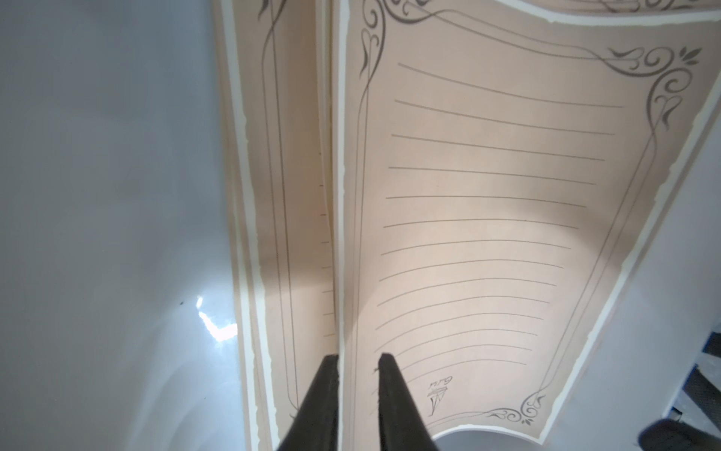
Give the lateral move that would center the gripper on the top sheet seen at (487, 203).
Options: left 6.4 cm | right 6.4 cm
right 6.4 cm
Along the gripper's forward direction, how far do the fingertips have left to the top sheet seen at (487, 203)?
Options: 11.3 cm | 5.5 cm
5.5 cm
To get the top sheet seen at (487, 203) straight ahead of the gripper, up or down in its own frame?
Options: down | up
up
